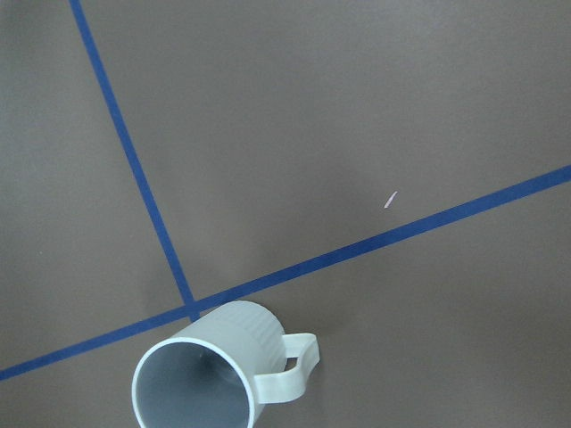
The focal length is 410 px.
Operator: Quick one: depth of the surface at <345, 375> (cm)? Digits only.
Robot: 32.7
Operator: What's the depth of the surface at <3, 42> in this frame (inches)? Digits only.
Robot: 15.4
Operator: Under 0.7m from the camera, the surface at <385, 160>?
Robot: Yes
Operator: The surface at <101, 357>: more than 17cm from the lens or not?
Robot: Yes
